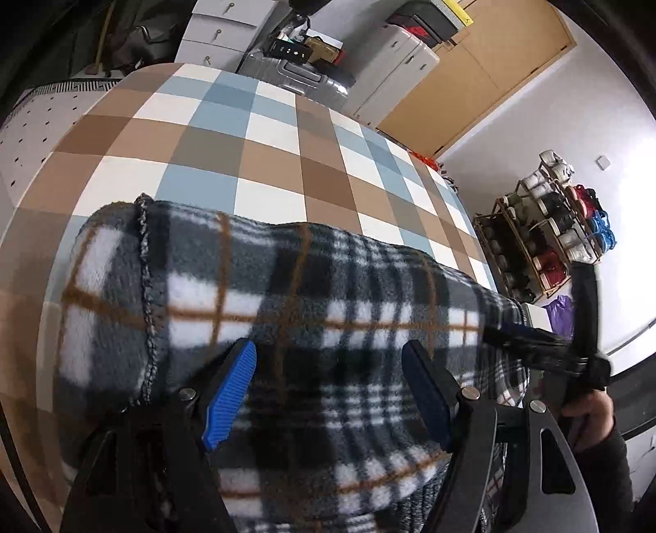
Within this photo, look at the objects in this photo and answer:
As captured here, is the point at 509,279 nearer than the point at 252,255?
No

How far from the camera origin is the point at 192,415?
60 millimetres

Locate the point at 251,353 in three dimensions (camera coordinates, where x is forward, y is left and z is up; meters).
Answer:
(0.096, 0.031, -0.030)

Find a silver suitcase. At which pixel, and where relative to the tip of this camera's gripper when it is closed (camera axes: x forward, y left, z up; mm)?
(295, 78), offset (576, 120, 783)

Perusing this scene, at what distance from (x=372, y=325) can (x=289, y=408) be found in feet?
0.19

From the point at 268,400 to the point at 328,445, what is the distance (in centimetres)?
3.7

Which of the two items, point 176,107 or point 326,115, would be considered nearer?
point 176,107

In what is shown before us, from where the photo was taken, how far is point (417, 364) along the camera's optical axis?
92 millimetres

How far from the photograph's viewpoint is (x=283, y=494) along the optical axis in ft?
0.27

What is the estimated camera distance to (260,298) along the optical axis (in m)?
0.10

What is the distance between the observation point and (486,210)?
62.34 inches

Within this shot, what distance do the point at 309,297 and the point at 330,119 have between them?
13.37 inches

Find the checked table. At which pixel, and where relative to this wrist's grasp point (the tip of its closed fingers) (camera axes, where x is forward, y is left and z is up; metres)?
(245, 135), offset (0.084, 0.083, 0.180)

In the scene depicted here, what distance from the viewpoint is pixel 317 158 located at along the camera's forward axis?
0.26 m

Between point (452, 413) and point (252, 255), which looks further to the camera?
point (252, 255)

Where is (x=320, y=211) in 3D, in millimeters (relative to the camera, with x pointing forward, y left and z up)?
(221, 7, 61)

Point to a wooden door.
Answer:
(492, 69)

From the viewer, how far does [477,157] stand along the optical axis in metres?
1.65

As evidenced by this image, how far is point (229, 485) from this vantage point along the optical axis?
7.6cm

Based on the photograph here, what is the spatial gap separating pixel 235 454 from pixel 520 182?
69.65 inches

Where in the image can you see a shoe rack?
(545,238)

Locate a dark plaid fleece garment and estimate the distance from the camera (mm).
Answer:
(328,295), 113 mm
